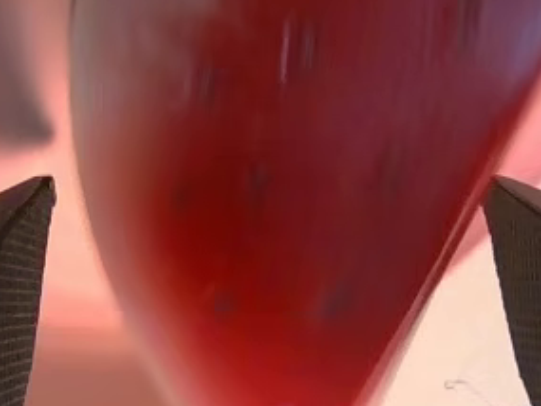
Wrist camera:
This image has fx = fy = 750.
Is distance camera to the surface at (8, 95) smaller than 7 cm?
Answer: nope
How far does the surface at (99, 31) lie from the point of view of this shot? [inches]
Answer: 4.6 in
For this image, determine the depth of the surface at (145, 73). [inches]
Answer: 4.5 in
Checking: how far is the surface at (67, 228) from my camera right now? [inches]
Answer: 5.8 in
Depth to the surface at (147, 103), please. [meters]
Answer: 0.115 m
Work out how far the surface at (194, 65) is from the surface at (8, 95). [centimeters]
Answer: 4.0 cm
